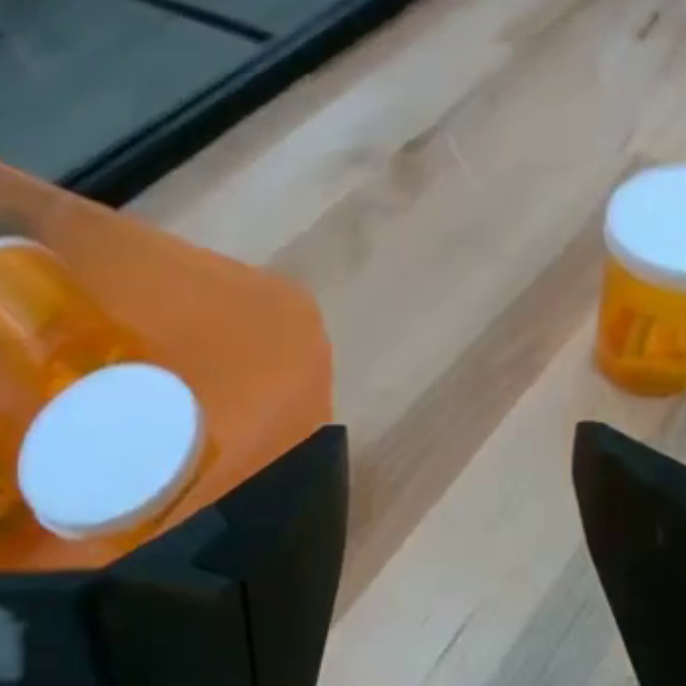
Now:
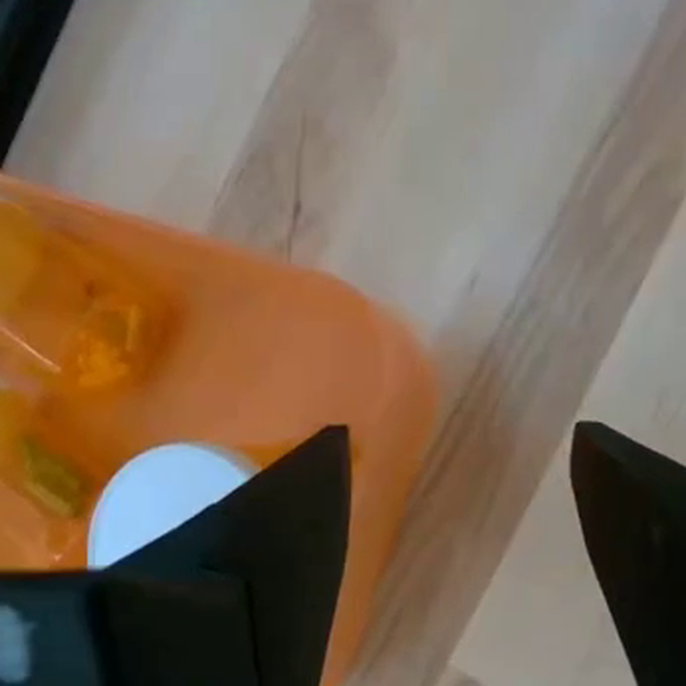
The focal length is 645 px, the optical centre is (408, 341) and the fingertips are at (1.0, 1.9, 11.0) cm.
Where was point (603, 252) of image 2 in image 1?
[483, 390]
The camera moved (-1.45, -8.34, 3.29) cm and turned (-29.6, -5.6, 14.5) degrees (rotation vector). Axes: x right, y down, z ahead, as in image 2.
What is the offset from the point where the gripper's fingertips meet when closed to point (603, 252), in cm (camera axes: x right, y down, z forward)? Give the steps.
Same point in image 1: (483, 390)
Lens distortion: small
With the camera's turn undone = (483, 390) rotated by (29.6, 5.6, -14.5) degrees = (525, 5)
Shift in y = 5 − 252 = -247 px
Pixels from centre = 5 − 341 = -336 px
Depth = (focal length × move down − pixels from centre × move ahead) / shift = (645 × (-8.34) − (-336) × 3.29) / (-247) = (-5379.3 − (-1105.44)) / (-247) = -4273.86 / (-247) = 17.3 cm
Right of the camera = (x − centre x) × depth / focal length = (603 − 408) × 17.3 / 645 = 5.2 cm
Down from the camera = (y − centre y) × depth / focal length = (252 − 341) × 17.3 / 645 = -2.4 cm
From the fingertips = (right, down, depth) − fingertips = (5.2, -2.4, 17.3) − (1.0, 1.9, 11.0) = (4.2, -4.3, 6.3) cm
Would the fingertips close on that exact spot? no
